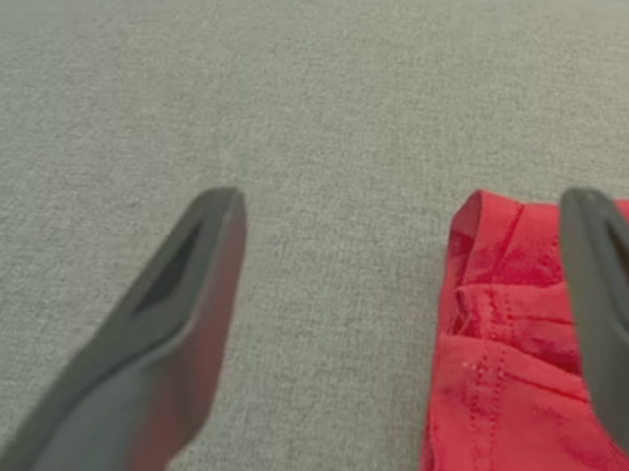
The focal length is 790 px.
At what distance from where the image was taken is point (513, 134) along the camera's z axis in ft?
1.07

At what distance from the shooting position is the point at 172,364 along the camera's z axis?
0.08 metres

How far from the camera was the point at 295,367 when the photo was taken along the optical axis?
9.40 inches

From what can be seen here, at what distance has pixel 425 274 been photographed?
10.45 inches

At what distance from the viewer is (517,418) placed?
20.4 cm

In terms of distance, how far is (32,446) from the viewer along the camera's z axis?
0.07 m

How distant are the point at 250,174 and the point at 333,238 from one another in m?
0.05

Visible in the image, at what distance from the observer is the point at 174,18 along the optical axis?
0.42m

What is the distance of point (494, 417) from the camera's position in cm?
20.5

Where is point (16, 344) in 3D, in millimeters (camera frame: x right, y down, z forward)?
(-88, 32, 245)

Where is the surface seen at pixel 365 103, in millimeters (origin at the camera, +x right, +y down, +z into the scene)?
(23, -59, 344)

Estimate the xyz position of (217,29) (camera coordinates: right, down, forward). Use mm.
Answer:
(-50, -108, 406)

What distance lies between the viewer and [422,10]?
43.2 cm

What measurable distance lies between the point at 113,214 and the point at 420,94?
0.484 ft

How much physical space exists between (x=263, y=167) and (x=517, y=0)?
23.8 cm

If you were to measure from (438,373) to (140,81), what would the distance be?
215mm

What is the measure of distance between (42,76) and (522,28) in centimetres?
24.8
